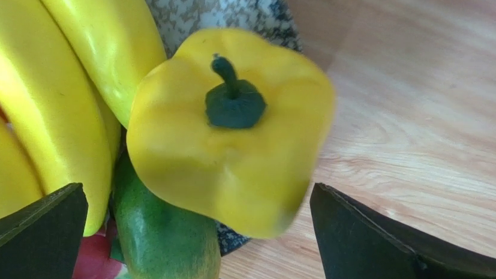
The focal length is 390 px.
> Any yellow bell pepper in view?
yes
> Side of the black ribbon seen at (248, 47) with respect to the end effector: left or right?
not in the image
